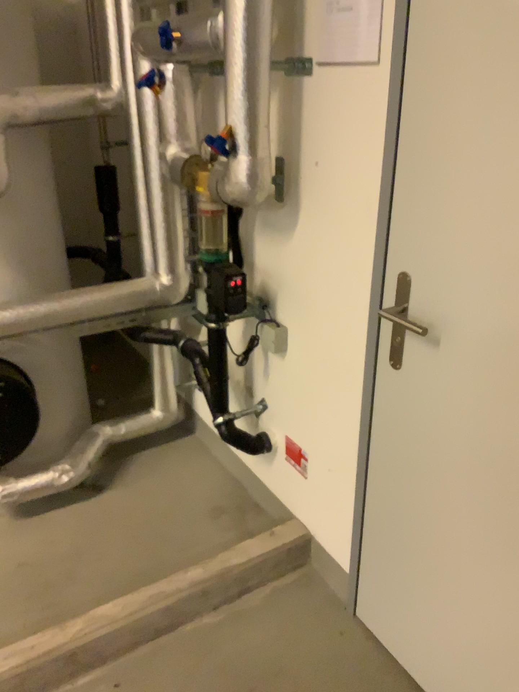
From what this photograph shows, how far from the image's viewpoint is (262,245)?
1768 millimetres

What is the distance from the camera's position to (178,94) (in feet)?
5.56

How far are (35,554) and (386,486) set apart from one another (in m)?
1.23

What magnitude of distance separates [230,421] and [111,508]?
0.56m

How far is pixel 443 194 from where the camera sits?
110 centimetres

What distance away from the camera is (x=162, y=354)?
247cm

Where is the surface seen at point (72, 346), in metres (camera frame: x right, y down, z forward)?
(-0.75, 0.03, 2.36)

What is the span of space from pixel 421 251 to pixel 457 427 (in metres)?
0.37

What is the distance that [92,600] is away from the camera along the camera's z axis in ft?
5.86

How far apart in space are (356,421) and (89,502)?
46.3 inches

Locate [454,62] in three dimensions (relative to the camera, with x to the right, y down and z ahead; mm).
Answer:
(342, -482, 1015)

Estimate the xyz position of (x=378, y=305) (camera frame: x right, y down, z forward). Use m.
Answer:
(0.28, -0.08, 1.34)

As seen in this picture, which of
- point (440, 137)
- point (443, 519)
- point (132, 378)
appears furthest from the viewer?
point (132, 378)

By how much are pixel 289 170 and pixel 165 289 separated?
768 millimetres

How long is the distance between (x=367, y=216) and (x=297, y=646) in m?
1.20

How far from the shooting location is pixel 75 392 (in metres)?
2.38

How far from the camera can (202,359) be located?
6.55 feet

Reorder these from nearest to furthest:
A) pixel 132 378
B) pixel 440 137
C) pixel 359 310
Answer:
pixel 440 137
pixel 359 310
pixel 132 378

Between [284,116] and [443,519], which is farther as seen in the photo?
[284,116]

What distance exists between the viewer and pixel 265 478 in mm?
2102

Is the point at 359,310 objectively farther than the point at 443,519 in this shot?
Yes

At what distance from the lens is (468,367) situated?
114 cm
